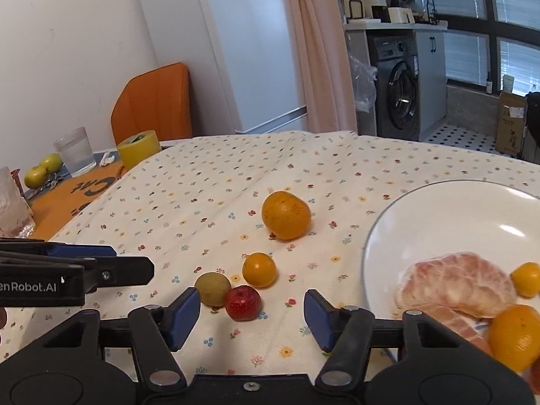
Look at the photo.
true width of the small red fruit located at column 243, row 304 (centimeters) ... 2.5
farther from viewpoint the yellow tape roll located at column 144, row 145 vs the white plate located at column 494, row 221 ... yellow tape roll
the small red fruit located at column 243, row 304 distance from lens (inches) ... 7.6
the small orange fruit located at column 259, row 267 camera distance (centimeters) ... 21.3
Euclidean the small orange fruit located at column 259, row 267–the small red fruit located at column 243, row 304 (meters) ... 0.033
